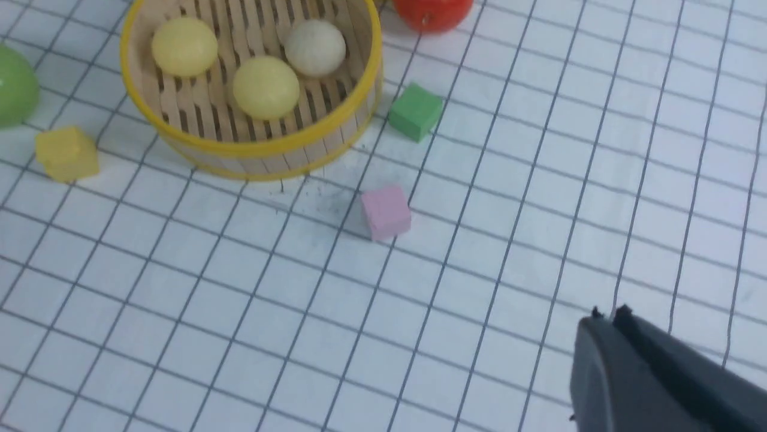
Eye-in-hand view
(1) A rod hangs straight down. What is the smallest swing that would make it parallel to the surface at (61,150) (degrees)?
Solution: 88
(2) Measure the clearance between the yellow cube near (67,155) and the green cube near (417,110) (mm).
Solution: 260
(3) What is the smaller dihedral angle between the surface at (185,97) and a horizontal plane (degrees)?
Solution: 3
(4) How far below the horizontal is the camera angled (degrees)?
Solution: 70
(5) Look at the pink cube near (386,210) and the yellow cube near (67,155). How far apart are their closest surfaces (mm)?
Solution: 240
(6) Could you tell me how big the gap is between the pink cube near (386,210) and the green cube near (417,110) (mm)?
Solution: 61
